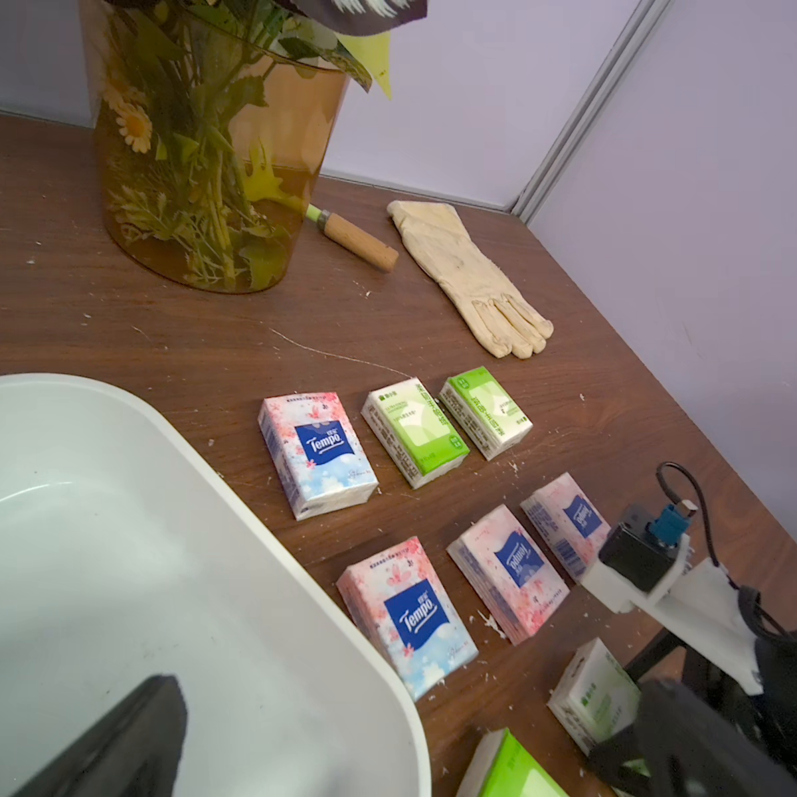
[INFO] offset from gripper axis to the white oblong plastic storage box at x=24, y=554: 18.2 cm to the left / 5.1 cm down
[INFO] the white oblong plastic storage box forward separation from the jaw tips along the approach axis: 9.7 cm
